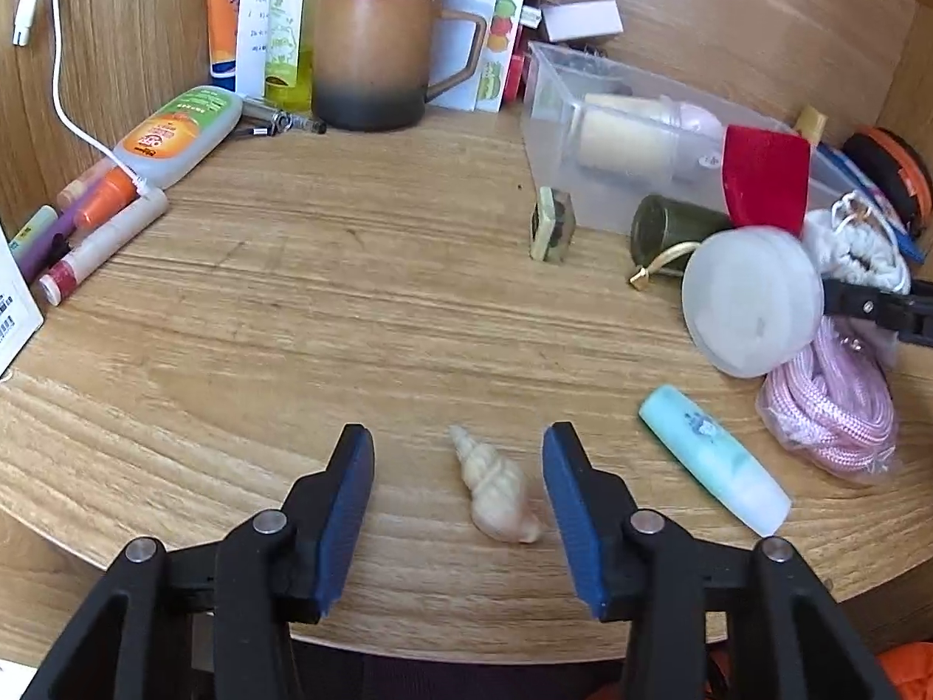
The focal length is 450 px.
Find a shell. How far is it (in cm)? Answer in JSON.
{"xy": [498, 488], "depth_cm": 12.4}
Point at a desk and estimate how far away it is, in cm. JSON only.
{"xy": [314, 317], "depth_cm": 17.2}
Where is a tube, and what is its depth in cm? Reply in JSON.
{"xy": [714, 457], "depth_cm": 13.4}
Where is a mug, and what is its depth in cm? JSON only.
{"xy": [380, 51], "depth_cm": 25.4}
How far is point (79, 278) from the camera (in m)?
0.154
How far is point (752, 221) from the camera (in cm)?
19.3
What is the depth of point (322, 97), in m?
0.281
